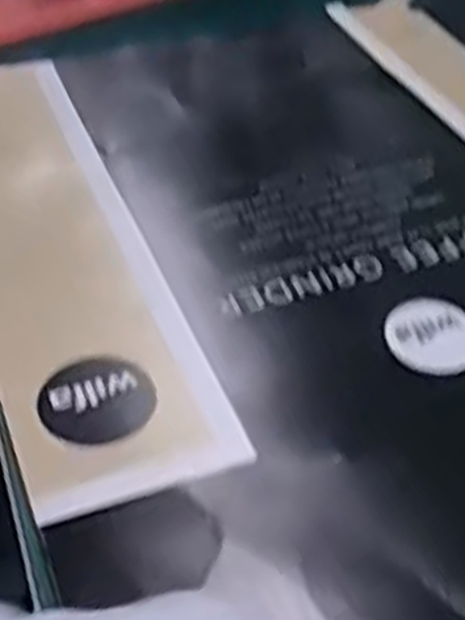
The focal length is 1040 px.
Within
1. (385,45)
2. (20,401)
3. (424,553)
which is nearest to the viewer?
(424,553)

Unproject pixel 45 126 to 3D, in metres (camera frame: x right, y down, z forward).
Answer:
(-0.090, -0.088, 0.493)

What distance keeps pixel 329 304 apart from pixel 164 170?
121mm

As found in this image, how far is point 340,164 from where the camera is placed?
48.3cm

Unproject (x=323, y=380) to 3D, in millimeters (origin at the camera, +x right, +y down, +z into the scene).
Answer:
(32, 25, 383)

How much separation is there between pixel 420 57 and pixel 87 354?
283 millimetres

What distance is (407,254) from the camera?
1.421ft

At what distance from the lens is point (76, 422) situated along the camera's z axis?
371 millimetres

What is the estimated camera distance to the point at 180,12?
0.611 m

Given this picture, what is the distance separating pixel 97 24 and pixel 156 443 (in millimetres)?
320

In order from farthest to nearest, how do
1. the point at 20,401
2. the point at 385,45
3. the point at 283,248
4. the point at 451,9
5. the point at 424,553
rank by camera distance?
1. the point at 451,9
2. the point at 385,45
3. the point at 283,248
4. the point at 20,401
5. the point at 424,553

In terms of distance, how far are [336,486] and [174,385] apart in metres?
0.068

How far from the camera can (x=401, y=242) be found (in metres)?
0.437

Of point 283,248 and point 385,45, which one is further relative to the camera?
point 385,45

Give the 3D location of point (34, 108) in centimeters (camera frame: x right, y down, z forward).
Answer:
(-9.7, -9.9, 50.1)

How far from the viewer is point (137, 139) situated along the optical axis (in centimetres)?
51.6

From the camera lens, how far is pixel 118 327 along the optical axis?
0.399 metres

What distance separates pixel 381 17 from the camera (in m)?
0.600

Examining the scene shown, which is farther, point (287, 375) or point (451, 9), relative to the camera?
point (451, 9)

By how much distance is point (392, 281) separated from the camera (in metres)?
0.423

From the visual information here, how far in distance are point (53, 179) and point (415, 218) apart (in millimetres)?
161

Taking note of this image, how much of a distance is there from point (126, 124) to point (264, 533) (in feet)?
0.858

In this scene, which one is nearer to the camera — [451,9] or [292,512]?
[292,512]
